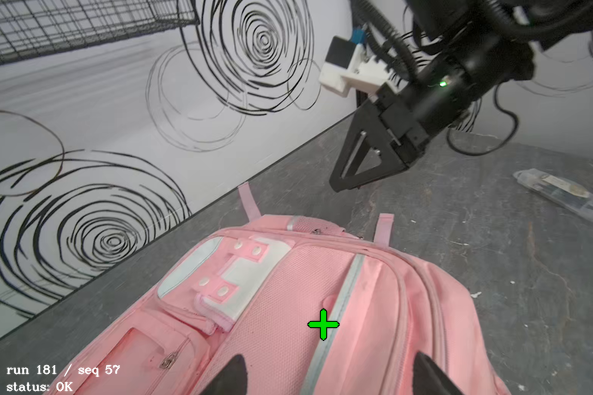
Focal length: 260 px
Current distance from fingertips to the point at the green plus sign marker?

About 12.2 cm.

